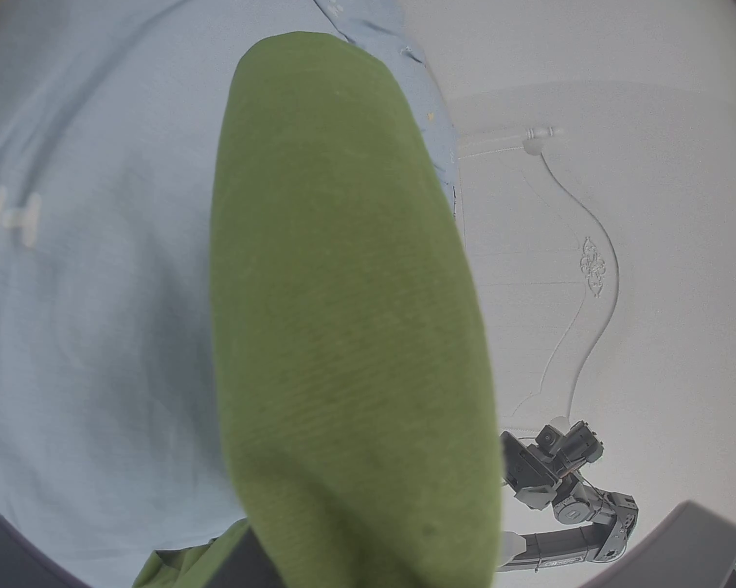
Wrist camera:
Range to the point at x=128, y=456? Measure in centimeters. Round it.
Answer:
9 centimeters
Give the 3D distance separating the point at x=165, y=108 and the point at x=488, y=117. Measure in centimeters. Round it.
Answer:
167 centimeters
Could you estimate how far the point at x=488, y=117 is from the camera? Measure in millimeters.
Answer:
1242 millimeters
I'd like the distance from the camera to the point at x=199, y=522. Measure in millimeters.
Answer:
114 millimeters
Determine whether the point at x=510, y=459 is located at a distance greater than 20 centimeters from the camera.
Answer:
yep
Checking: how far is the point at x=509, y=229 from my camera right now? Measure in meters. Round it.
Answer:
0.98 meters
